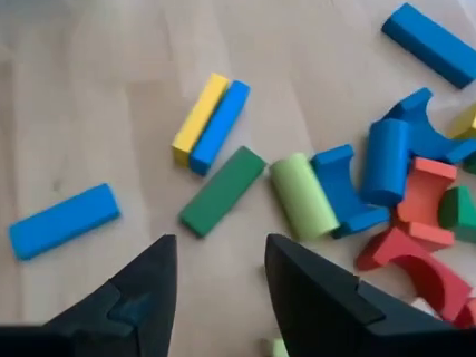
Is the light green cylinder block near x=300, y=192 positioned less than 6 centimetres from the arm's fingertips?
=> No
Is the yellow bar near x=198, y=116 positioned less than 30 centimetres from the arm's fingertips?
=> Yes
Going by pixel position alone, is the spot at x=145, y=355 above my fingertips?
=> No
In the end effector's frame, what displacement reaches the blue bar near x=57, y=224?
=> Left: 10.4 centimetres, down: 5.5 centimetres and forward: 13.1 centimetres
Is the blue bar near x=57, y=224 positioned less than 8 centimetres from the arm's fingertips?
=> No
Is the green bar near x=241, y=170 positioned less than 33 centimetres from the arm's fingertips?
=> Yes
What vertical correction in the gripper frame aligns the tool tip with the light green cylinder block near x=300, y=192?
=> Down: 3.5 centimetres
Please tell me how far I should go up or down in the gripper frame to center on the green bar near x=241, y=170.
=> Down: 2.5 centimetres
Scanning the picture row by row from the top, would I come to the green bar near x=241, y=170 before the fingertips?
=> Yes
